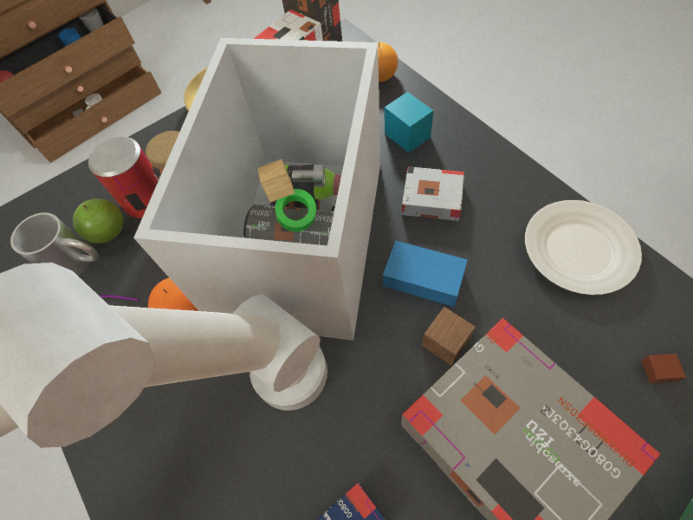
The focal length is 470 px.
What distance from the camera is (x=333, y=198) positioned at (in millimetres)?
727

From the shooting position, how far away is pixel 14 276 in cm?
25.4

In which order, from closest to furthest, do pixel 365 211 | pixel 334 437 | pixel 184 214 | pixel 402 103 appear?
pixel 184 214 < pixel 334 437 < pixel 365 211 < pixel 402 103

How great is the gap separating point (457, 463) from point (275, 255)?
0.280 metres

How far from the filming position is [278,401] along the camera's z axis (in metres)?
0.549

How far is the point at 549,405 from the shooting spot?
49.7 cm

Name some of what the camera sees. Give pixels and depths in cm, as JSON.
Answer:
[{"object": "cube", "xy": [448, 335], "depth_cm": 56.2}, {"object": "can", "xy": [125, 173], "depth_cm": 65.3}, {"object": "block", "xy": [424, 273], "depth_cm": 61.8}]

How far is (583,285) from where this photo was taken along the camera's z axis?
2.013ft

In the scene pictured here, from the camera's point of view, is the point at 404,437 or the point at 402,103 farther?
the point at 402,103

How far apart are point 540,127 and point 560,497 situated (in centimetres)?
183.1

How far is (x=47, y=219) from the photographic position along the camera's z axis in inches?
26.39

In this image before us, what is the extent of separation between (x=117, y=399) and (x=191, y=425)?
338 millimetres

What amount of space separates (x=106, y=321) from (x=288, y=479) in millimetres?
367

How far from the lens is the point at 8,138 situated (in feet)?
7.261

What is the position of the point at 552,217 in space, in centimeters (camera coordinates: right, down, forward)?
(29.4, -6.0, 66.9)

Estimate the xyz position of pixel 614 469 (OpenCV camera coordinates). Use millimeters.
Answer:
(265, 207, 463)

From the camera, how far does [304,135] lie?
710 millimetres

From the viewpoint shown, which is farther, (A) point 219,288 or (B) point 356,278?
(B) point 356,278
